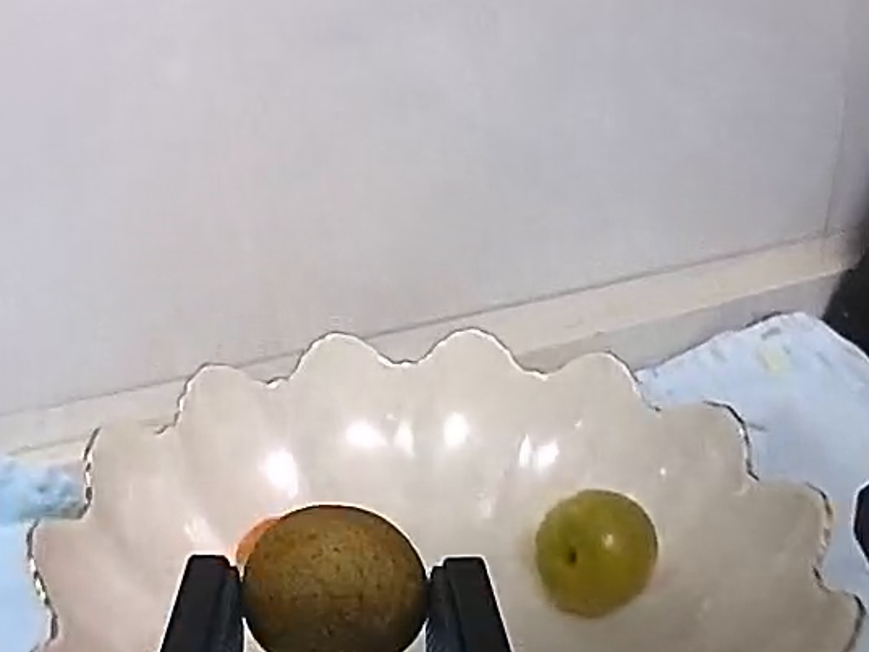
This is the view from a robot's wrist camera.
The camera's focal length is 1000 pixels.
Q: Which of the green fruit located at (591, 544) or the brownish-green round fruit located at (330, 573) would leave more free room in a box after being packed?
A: The brownish-green round fruit
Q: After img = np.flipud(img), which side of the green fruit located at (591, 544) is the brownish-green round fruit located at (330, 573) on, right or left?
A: Left
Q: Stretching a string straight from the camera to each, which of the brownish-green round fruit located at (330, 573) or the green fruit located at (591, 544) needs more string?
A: The green fruit
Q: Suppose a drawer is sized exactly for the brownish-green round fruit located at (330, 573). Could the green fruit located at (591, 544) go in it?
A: No
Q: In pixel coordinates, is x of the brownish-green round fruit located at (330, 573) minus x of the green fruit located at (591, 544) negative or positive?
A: Negative
